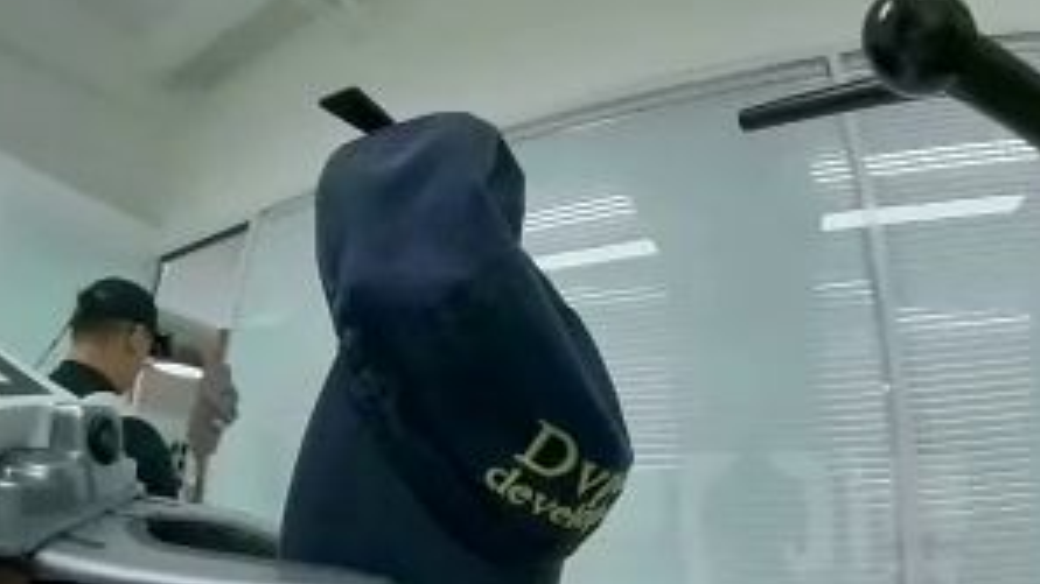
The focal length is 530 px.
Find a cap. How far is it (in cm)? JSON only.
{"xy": [467, 452], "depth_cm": 14.8}
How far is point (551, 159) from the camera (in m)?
1.453
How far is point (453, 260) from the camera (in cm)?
14.3
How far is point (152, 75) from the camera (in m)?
2.156
